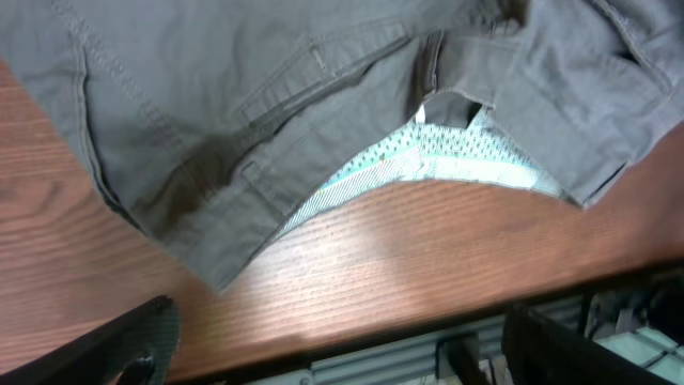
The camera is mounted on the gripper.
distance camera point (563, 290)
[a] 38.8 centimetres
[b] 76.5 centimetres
a

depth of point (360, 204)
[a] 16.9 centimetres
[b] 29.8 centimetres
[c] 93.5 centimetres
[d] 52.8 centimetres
b

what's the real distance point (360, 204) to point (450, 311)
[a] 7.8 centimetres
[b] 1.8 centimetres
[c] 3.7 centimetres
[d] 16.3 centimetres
d

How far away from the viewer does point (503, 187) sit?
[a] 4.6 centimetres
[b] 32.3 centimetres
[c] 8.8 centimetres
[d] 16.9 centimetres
b

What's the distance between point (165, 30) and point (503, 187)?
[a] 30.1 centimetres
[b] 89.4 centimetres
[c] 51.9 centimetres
a

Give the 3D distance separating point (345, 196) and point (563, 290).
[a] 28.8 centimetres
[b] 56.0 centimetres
a

